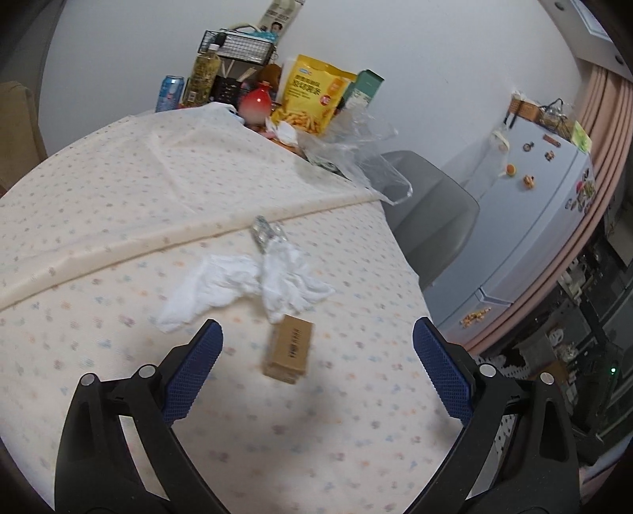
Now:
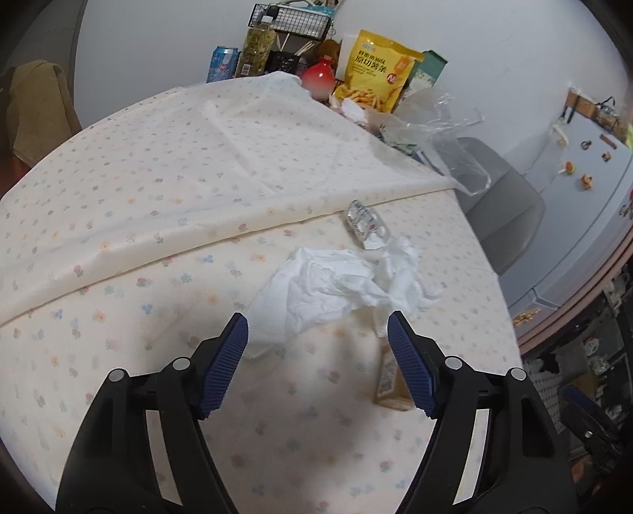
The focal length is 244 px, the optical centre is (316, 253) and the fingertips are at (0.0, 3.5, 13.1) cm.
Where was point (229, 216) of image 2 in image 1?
[156, 232]
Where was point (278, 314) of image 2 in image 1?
[187, 302]
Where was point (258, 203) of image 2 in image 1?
[178, 222]
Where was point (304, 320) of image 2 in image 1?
[204, 304]
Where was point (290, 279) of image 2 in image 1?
[197, 277]
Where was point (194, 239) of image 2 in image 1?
[132, 249]
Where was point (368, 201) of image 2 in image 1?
[276, 216]
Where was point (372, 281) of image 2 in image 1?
[253, 275]
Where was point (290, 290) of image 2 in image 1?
[197, 284]
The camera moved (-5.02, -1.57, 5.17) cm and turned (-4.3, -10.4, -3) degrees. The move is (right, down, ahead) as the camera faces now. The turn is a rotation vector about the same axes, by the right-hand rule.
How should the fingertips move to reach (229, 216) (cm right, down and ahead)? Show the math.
Match in image 1: (156, 232)
Lens distortion: too large to triangulate
Depth ≈ 16.8 cm
Right of the camera ≈ -6.3 cm
Down from the camera ≈ -2.7 cm
From the fingertips = (right, down, depth) - fingertips = (-6.3, -2.7, 16.8) - (0.0, 3.5, 13.1) = (-6.3, -6.2, 3.7) cm
Would closing now pinch that exact spot? no
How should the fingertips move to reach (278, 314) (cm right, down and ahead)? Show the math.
Match in image 1: (187, 302)
Lens distortion: too large to triangulate
Depth ≈ 14.3 cm
Right of the camera = (x - centre x) · depth / focal length = (278 - 316) · 14.3 / 244 = -2.2 cm
Down from the camera = (y - centre y) · depth / focal length = (314 - 253) · 14.3 / 244 = 3.6 cm
From the fingertips = (right, down, depth) - fingertips = (-2.2, 3.6, 14.3) - (0.0, 3.5, 13.1) = (-2.2, 0.1, 1.2) cm
Would closing now pinch that exact spot? maybe
